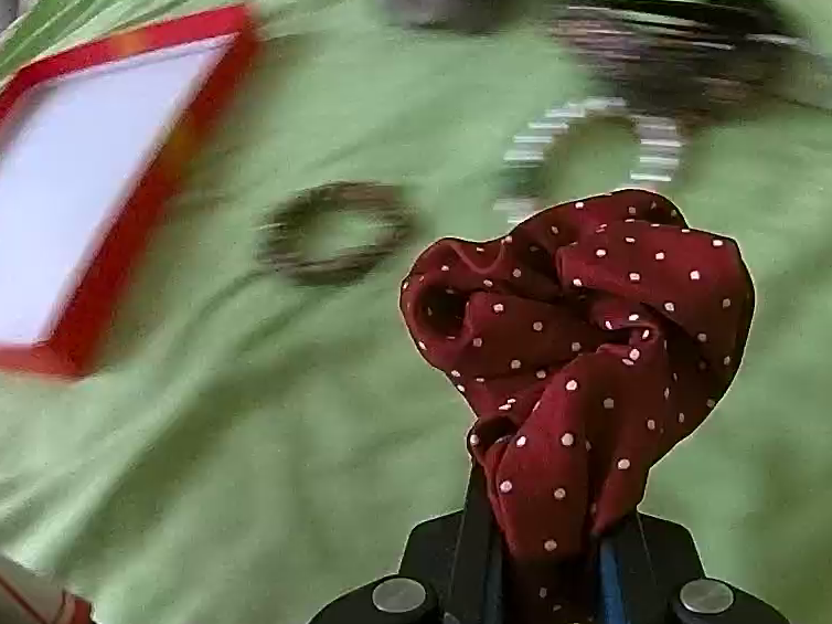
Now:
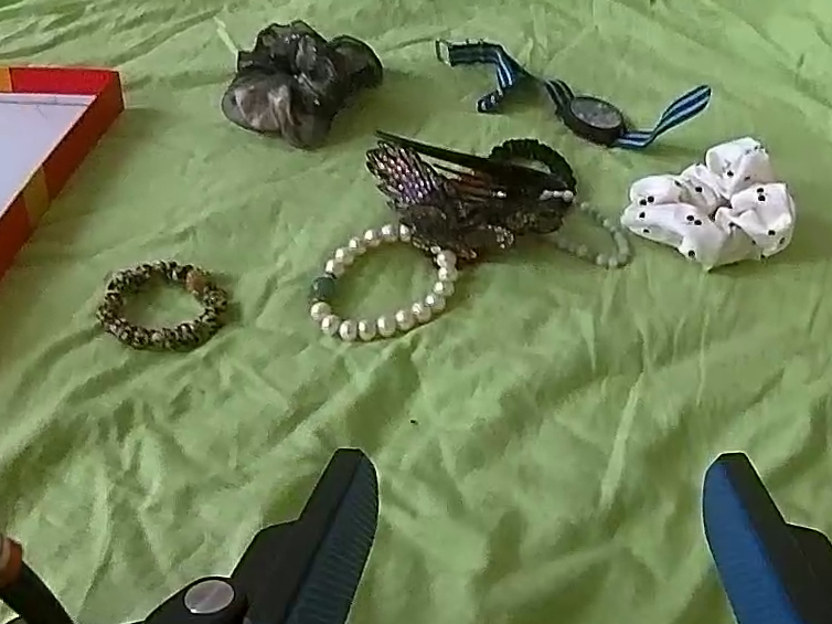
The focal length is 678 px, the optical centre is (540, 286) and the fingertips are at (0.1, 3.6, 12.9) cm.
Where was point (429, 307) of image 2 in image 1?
[654, 184]
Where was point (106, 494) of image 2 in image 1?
[282, 458]
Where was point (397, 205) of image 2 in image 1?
[603, 74]
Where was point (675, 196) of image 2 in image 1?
out of view
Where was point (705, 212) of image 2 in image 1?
out of view
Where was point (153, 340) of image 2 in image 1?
[325, 272]
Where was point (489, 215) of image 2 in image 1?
[713, 67]
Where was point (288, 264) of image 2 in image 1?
[478, 160]
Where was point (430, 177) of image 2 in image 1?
[638, 35]
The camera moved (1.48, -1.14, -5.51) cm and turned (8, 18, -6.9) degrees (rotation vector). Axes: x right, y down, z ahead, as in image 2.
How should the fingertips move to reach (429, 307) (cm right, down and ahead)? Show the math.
Match in image 1: (654, 184)
Lens distortion: small
Corrected for the turn = (654, 184) rotated by (-8, -18, 6.9) degrees = (445, 282)
Disparity in y = 282 − 307 = -25 px
Pixels from centre = 282 − 286 = -4 px
Depth = (focal length × move down − pixels from centre × move ahead) ÷ disparity = (678 × (-1.14) − (-4) × (-5.51)) ÷ (-25) = (-772.92 − 22.04) ÷ (-25) = -794.96 ÷ (-25) = 31.8 cm
Right of the camera = (x − centre x) × depth ÷ focal length = (429 − 540) × 31.8 ÷ 678 = -5.2 cm
Down from the camera = (y − centre y) × depth ÷ focal length = (307 − 286) × 31.8 ÷ 678 = 1.0 cm
From the fingertips = (right, down, depth) − fingertips = (-5.2, 1.0, 31.8) − (0.1, 3.6, 12.9) = (-5.3, -2.6, 18.9) cm
Is that point where the fingertips would close? no
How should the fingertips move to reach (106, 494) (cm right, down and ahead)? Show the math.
Match in image 1: (282, 458)
Lens distortion: too large to triangulate
Depth by eye ≈ 21.8 cm
Right of the camera ≈ -17.1 cm
Down from the camera ≈ 8.2 cm
From the fingertips = (right, down, depth) − fingertips = (-17.1, 8.2, 21.8) − (0.1, 3.6, 12.9) = (-17.2, 4.6, 8.9) cm
Is that point where the fingertips would close? no
